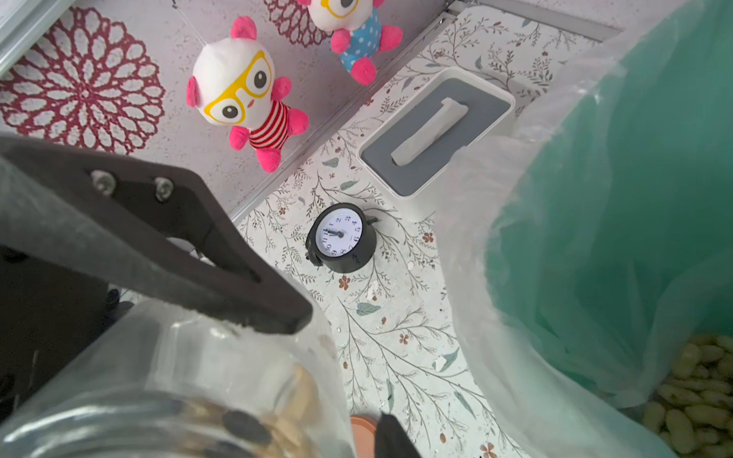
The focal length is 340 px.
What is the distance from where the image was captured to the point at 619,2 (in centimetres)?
52.2

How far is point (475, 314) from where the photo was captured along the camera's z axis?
0.485 feet

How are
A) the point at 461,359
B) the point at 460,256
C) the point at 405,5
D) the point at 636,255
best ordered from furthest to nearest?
the point at 405,5, the point at 461,359, the point at 636,255, the point at 460,256

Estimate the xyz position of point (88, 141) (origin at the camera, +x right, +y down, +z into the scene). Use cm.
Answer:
(-42.5, -12.6, 47.0)

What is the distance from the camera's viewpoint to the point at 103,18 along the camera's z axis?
40.9 cm

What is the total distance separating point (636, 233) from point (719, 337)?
102 mm

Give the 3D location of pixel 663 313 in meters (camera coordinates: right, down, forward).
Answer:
(0.229, 0.063, 0.306)

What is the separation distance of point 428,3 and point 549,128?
2.038 ft

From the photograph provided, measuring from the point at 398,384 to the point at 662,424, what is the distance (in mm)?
219

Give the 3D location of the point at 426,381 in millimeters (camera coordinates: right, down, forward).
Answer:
(64, 160, 395)

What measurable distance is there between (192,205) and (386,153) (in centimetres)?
40.2

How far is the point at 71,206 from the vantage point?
64 millimetres

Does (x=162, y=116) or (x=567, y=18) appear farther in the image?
(x=567, y=18)

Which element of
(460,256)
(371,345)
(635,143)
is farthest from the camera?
(371,345)

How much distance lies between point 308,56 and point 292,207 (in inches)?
10.04

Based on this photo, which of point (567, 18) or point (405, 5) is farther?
point (405, 5)

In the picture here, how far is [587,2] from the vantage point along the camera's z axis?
55.2 cm

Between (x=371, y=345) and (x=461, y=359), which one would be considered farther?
(x=371, y=345)

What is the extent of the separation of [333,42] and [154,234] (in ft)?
1.82

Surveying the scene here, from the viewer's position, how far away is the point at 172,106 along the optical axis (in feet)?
1.70

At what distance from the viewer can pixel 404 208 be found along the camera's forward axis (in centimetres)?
46.2

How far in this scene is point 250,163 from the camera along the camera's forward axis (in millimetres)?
662

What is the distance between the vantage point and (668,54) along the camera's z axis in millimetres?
195
